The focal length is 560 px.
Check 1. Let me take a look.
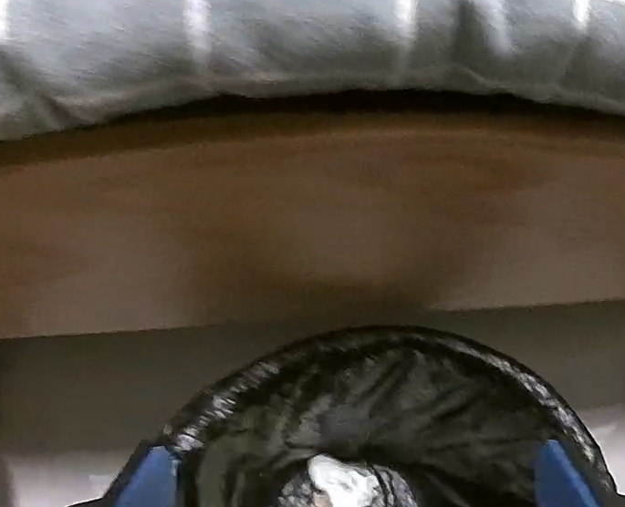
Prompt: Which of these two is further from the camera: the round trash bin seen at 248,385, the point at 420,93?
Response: the round trash bin seen at 248,385

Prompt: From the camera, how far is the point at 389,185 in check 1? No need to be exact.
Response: 21 centimeters

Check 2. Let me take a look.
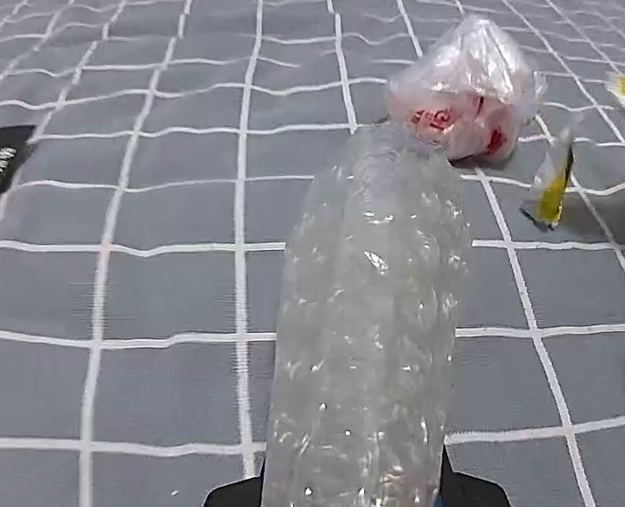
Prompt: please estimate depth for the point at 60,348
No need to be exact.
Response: 17 centimeters

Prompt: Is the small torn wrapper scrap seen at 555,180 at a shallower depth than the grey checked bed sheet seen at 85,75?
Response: yes

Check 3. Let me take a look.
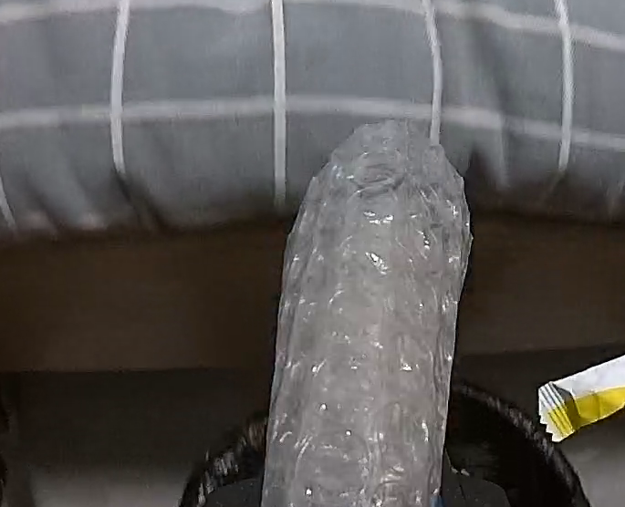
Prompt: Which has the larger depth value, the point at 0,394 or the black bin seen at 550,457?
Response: the point at 0,394

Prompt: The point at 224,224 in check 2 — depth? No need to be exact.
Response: 21 centimeters

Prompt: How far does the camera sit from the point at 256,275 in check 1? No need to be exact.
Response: 27 centimeters

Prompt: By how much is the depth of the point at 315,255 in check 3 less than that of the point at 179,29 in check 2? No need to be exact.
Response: 23 centimeters

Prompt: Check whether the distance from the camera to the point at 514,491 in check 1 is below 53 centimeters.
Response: yes

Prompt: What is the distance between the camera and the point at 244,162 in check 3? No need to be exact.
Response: 17 centimeters

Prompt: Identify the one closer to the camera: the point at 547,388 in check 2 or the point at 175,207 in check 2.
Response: the point at 547,388 in check 2

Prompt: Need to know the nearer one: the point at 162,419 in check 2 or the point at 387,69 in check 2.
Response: the point at 162,419 in check 2

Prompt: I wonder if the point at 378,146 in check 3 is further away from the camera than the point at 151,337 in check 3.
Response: no

